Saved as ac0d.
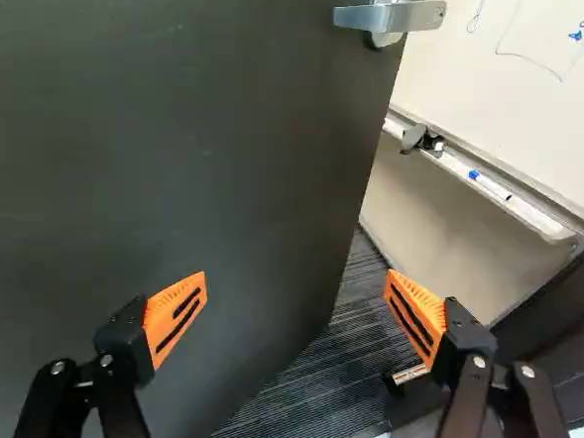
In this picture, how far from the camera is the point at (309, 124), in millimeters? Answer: Approx. 333 millimetres
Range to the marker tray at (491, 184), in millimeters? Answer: Approx. 604 millimetres
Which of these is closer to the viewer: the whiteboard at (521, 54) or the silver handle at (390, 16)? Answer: The silver handle
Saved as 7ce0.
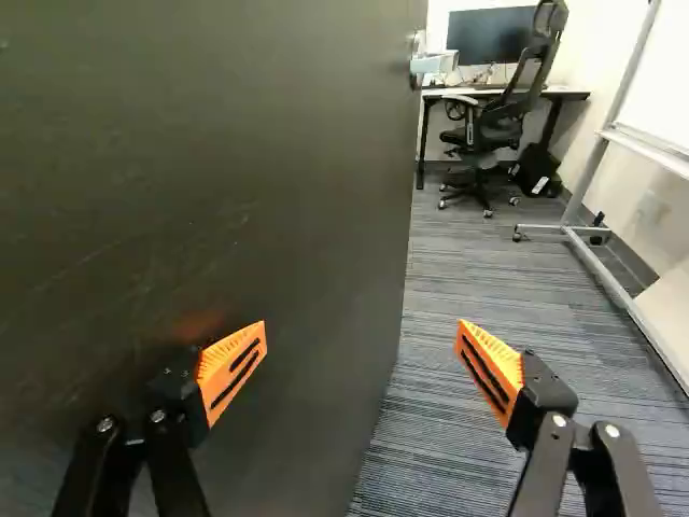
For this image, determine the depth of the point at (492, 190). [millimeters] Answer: Approx. 2446 millimetres
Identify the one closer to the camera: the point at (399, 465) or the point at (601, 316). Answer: The point at (399, 465)
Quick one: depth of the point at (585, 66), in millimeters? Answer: Approx. 1970 millimetres
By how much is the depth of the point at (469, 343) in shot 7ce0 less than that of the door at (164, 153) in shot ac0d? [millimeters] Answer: 65 millimetres
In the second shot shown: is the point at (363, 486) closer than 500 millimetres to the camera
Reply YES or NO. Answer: NO
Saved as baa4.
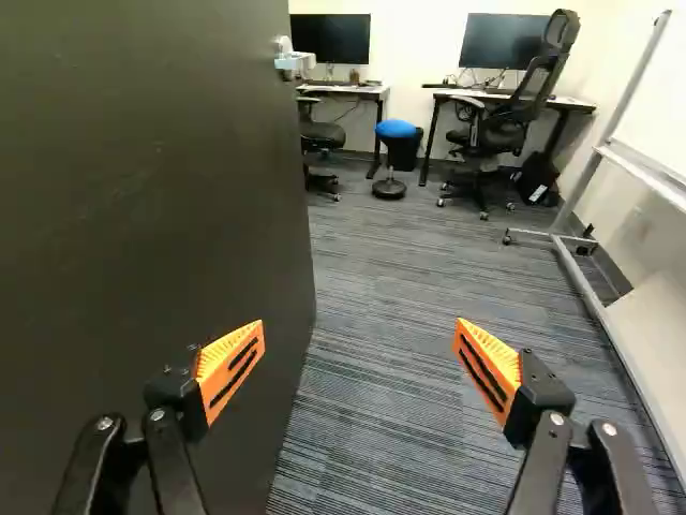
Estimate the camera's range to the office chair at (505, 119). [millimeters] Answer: Approx. 1738 millimetres
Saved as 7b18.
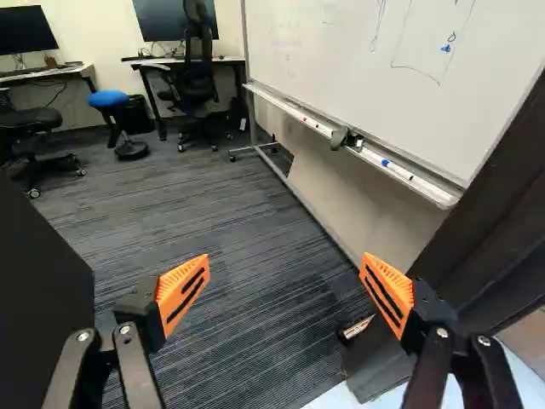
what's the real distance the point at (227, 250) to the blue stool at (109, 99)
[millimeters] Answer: Approx. 1759 millimetres
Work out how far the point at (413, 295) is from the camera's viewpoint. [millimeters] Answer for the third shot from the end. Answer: Approx. 1409 millimetres
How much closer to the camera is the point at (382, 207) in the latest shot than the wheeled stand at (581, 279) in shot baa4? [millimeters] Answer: 410 millimetres
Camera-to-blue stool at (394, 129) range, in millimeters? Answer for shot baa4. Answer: Approx. 1938 millimetres
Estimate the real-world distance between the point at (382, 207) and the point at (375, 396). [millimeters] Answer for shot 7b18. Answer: Approx. 721 millimetres
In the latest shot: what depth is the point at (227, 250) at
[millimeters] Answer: Approx. 1260 millimetres
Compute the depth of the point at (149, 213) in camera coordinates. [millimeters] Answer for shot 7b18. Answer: Approx. 1510 millimetres
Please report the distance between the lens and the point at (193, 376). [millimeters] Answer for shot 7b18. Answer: Approx. 794 millimetres
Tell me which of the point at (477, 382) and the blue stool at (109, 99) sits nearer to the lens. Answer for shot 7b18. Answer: The point at (477, 382)
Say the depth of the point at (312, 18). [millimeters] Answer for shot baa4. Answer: Approx. 2226 millimetres
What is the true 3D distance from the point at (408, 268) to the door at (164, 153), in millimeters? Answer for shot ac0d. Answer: Approx. 1196 millimetres
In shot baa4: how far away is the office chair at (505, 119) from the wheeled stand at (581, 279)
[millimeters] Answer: Approx. 1165 millimetres
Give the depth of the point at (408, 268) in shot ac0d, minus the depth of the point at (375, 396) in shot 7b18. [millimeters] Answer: 503 millimetres
